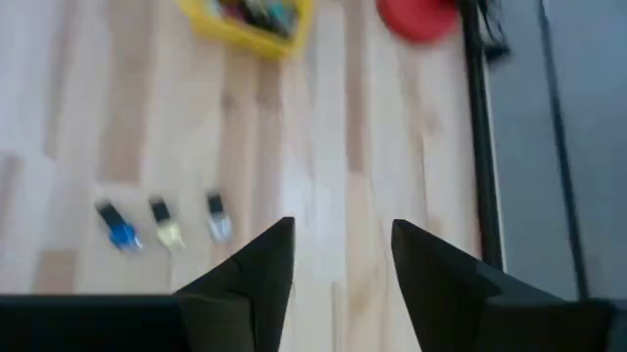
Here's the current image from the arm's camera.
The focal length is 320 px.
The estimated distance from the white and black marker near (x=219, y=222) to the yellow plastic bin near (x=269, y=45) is 236 mm.
